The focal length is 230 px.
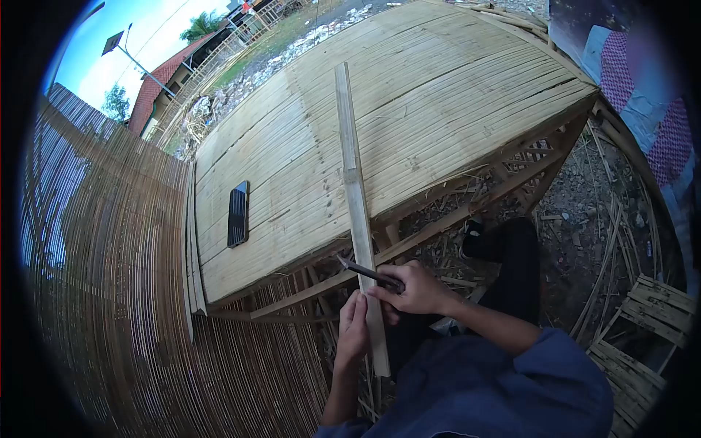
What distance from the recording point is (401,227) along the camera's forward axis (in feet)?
4.095

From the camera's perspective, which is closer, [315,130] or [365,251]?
[365,251]

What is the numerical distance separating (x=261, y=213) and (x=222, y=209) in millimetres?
194

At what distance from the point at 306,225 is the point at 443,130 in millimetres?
292

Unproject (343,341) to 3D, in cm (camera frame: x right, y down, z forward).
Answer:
(-3.4, 18.7, 29.9)

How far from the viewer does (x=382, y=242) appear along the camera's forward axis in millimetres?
567

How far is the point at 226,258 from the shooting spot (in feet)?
1.598

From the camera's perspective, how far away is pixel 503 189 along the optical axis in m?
0.484

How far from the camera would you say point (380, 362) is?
336mm

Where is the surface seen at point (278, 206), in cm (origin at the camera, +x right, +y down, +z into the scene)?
(-18.3, -2.3, 45.2)

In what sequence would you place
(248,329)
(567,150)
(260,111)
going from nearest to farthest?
(567,150) < (260,111) < (248,329)

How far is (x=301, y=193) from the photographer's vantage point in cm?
43.3

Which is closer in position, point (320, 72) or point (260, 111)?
point (320, 72)

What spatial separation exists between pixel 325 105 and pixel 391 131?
0.731ft

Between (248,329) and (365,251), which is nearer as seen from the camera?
(365,251)

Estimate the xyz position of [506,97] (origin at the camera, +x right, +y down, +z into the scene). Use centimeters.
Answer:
(25.5, -21.7, 30.4)

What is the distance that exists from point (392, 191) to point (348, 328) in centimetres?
22.1

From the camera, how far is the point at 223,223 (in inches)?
20.70

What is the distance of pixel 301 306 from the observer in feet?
3.554

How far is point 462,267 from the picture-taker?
1025 mm

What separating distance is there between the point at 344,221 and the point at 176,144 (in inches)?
284.08

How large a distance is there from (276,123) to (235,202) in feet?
0.832

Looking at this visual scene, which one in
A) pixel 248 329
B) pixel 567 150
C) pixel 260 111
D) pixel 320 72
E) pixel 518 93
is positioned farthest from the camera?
pixel 248 329
